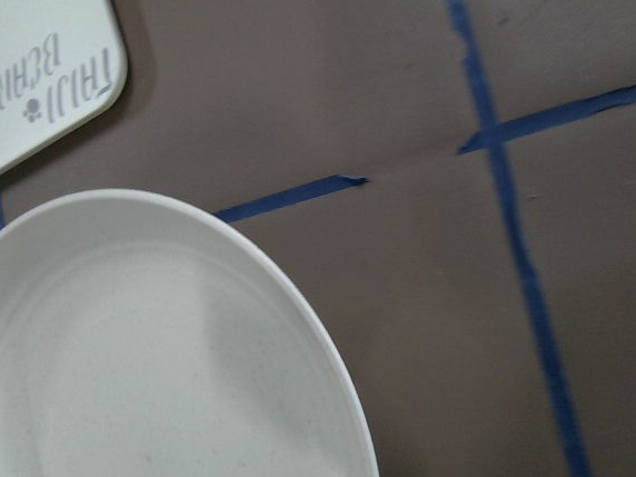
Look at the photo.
Tell me the distance from the viewpoint to the surface at x=174, y=116. Tell me briefly.
Answer: Close to 36.4 cm.
The surface at x=518, y=450 is how far from the camera? Tell me briefly.
Answer: Looks like 27.0 cm.
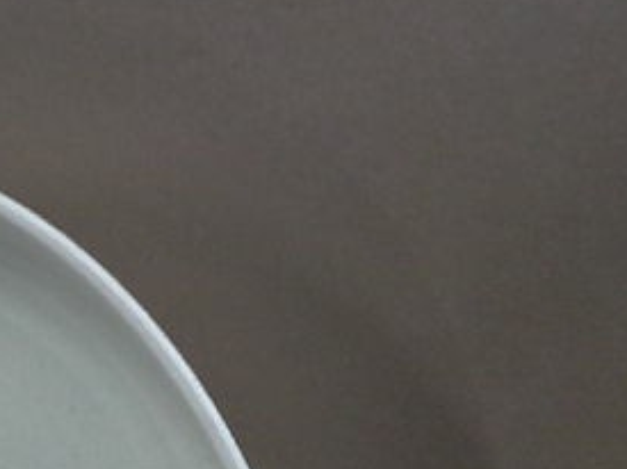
Tell me the distance from the viewpoint to the surface at x=263, y=247. Tell me briefly.
Answer: Close to 20.1 cm.
The surface at x=263, y=331 is how far from the camera? Tell me briefly.
Answer: Looks like 20.2 cm.
